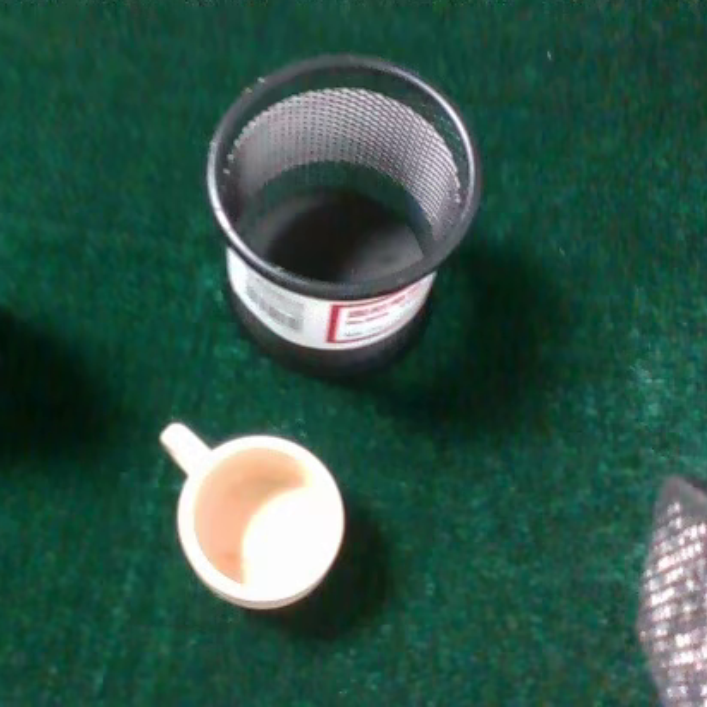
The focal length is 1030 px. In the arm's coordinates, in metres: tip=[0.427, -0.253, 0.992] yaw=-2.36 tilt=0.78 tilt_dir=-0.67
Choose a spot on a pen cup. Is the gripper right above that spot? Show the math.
Pen cup: pixel (344, 217)
Where the gripper would land: (311, 665)
Error right in the picture ≈ 0.022 m
Error up in the picture ≈ 0.175 m
Picture right, in the arm's axes = (cos(yaw), sin(yaw)) = (cos(-2.36), sin(-2.36)) = (-0.710, -0.704)
Picture up, in the arm's axes = (-sin(yaw), cos(yaw)) = (0.704, -0.710)
Move = error right × picture right + error up × picture up = 0.022 × (-0.710, -0.704) + 0.175 × (0.704, -0.710) = (0.108, -0.140) m
New position = tip + move = (0.427, -0.253) + (0.108, -0.140) = (0.535, -0.393) m
Length of the move = √(0.108² + (-0.140)²) = 0.177 m
Lined up (within 0.02 m)? 0.177 ≥ 0.02, so no
